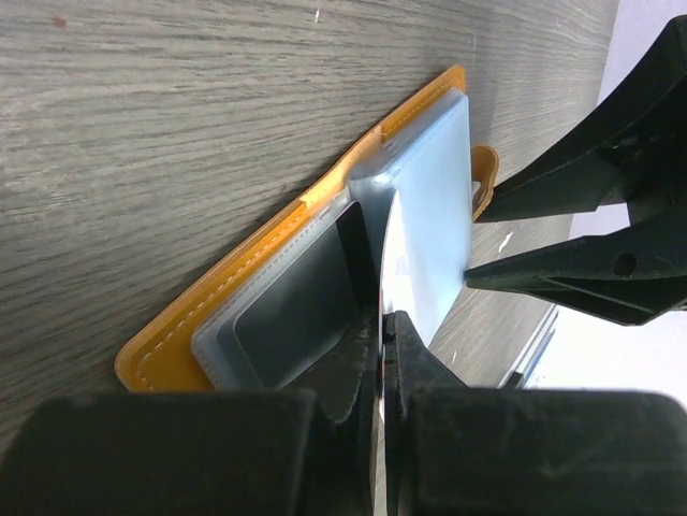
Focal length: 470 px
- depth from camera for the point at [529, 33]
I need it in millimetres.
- The point at [529, 33] sits about 248 millimeters away.
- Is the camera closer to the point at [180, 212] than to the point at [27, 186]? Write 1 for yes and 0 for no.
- 0
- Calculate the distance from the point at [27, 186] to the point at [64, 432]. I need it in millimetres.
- It comes to 56 millimeters.
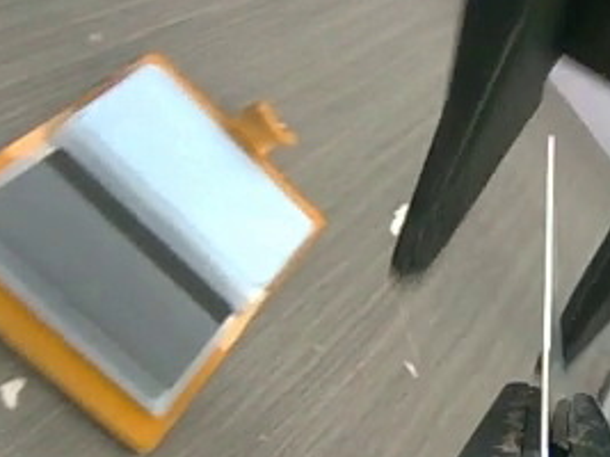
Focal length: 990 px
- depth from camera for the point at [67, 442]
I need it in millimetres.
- The point at [67, 442] sits about 336 millimeters away.
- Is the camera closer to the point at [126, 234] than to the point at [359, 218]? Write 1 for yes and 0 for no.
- 1
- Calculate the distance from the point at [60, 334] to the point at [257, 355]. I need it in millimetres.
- It comes to 84 millimeters.
